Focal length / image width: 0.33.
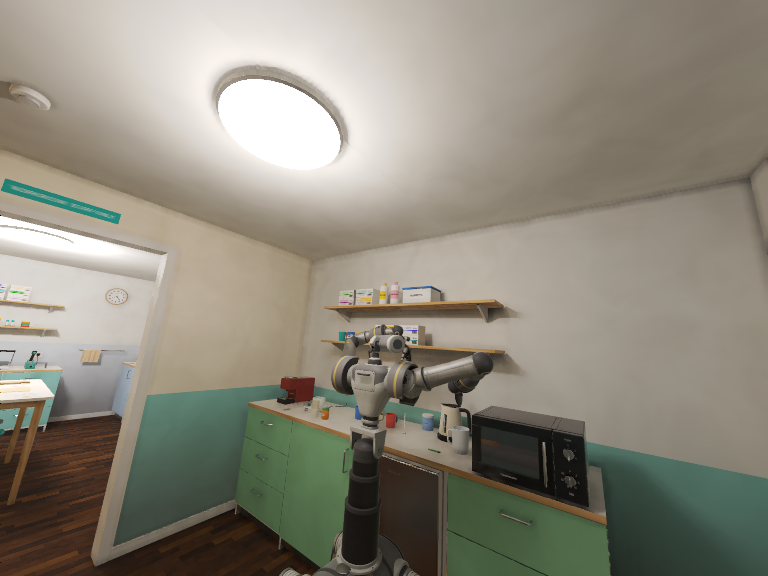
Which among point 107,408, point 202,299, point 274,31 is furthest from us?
point 107,408

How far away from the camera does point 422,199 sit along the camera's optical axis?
6.030 ft

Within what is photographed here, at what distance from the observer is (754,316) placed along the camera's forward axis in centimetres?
132.5

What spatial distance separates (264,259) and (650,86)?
2.903 m

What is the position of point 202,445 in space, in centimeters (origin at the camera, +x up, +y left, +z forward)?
(-129.9, 149.7, 229.7)

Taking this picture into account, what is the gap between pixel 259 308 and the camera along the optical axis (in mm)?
2783

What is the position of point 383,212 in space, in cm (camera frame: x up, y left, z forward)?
(55.6, 0.4, 205.1)

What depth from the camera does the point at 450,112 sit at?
115.2 cm

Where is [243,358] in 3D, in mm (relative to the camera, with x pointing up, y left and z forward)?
(-663, 1322, 2620)

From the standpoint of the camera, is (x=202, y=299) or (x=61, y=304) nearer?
(x=202, y=299)

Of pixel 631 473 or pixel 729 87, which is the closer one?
pixel 729 87

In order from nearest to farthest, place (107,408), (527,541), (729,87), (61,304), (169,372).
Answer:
(729,87), (527,541), (169,372), (61,304), (107,408)

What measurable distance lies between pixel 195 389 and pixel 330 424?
1200mm

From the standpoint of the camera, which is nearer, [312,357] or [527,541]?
[527,541]

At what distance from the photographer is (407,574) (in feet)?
3.920

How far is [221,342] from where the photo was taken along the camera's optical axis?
2.472m

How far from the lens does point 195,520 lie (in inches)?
87.04

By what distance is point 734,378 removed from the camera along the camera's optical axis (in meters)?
1.322

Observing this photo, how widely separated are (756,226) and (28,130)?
12.122 ft

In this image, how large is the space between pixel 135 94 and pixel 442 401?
7.955 feet

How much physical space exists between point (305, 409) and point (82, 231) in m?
1.982

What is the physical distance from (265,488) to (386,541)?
134.4 centimetres

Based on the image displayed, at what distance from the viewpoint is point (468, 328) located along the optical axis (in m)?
2.108
